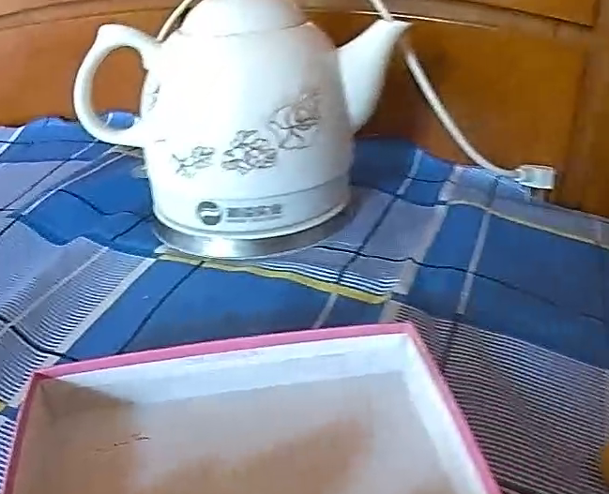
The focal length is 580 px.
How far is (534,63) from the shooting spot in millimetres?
464

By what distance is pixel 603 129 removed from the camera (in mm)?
466

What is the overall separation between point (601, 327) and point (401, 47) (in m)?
0.244

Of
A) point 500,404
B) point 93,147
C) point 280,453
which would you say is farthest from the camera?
point 93,147

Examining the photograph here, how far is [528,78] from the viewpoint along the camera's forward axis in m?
0.472

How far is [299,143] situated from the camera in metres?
0.366

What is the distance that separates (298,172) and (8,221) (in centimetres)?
23.3

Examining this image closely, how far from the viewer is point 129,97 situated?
63.0 cm

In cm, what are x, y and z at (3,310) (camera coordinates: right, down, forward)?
(-18.6, 3.1, 32.3)

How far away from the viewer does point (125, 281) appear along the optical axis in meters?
0.371

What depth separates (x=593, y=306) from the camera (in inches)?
13.79

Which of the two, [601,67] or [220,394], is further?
[601,67]

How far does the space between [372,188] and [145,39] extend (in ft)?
0.733

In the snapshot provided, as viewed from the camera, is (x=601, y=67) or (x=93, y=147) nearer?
(x=601, y=67)

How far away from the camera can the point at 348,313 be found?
1.091 feet

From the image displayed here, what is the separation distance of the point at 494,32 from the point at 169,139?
0.292 meters

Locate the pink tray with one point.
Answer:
(474,437)

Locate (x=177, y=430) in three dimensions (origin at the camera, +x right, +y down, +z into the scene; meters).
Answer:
(-0.060, 0.084, 0.255)
